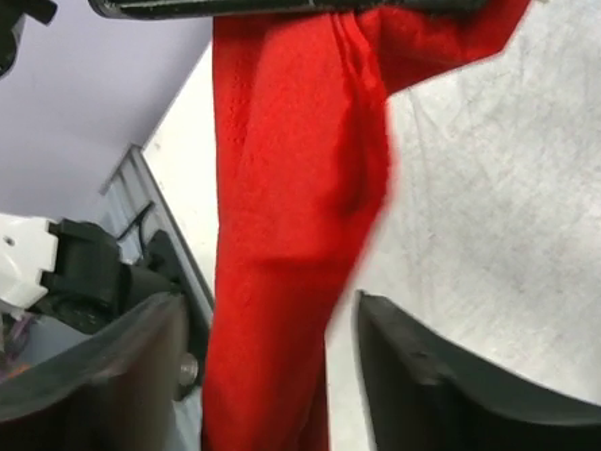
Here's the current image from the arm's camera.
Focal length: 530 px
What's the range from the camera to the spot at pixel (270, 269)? 9.0 cm
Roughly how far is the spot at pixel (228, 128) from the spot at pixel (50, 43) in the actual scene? 61.5 cm
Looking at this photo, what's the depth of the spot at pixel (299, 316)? 9.1 cm
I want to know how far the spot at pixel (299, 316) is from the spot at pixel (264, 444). 2.8 cm
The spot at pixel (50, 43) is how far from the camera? 61.9 cm
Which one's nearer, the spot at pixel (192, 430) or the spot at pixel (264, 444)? The spot at pixel (264, 444)
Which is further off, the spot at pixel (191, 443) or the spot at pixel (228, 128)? The spot at pixel (191, 443)
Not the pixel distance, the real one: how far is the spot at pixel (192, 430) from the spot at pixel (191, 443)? 1.1 cm
